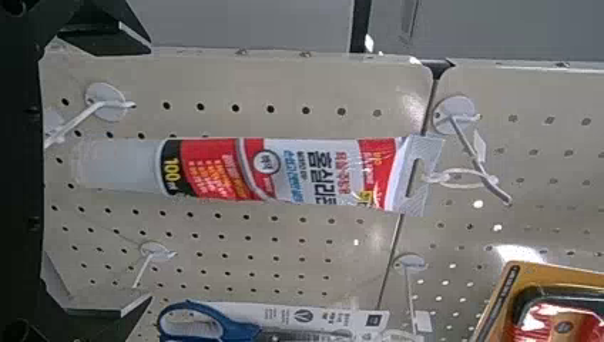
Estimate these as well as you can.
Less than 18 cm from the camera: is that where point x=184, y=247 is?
no
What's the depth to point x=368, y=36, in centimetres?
25.9 cm
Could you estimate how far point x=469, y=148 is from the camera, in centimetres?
20.5 cm
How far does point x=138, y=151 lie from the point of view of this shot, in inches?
7.0 in
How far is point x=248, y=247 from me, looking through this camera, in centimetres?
33.8 cm
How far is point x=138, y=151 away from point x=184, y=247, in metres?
0.194 m
